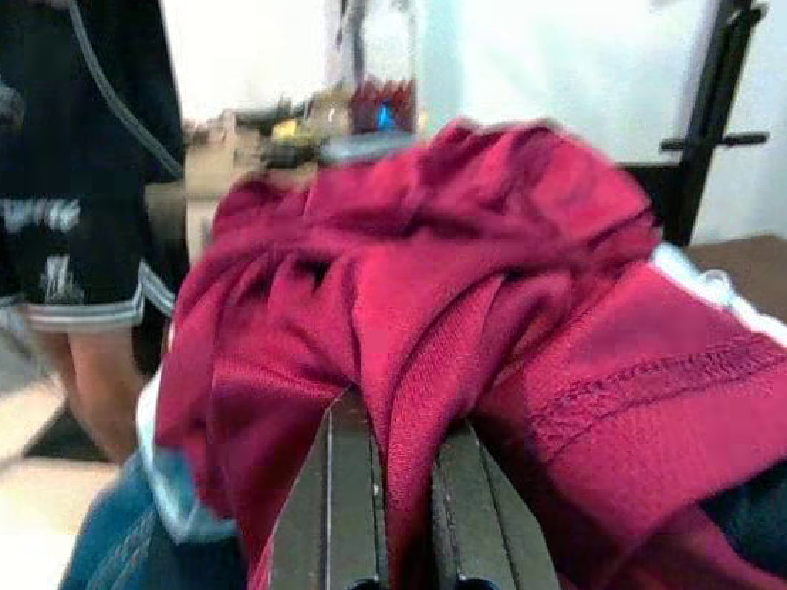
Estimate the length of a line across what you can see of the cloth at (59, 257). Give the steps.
Physical size ~ 20.3 cm
Opposite edges: (58, 330), (60, 199)
Size in the image = sqrt((60 - 58)**2 + (330 - 199)**2) = 131 px
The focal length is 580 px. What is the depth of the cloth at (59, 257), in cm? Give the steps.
Depth = focal length * physical size / size in the image = 580 * 20.3 / 131 = 89.9 cm
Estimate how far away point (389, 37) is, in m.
1.087
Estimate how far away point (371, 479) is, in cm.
7.5
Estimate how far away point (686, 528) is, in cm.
8.6
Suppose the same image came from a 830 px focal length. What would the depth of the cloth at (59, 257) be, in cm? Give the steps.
Depth = focal length * physical size / size in the image = 830 * 20.3 / 131 = 128.6 cm
